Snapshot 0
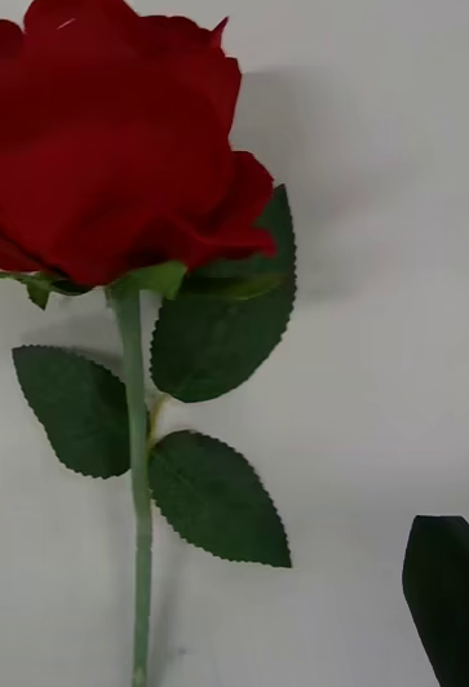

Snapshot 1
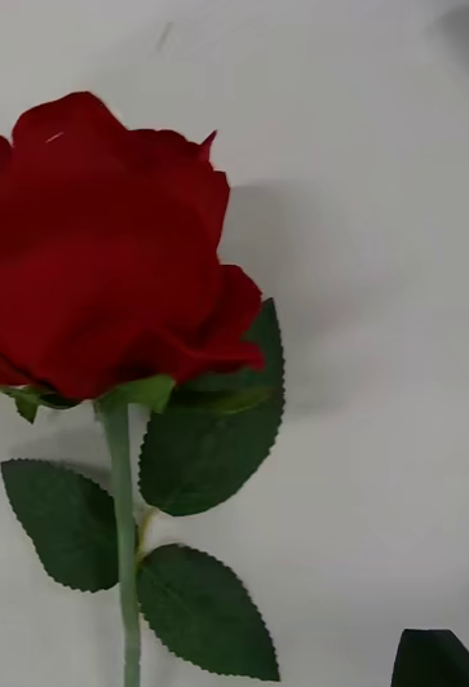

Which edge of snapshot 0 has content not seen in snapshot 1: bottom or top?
Bottom.
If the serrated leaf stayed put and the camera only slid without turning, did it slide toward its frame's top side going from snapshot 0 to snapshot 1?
Yes.
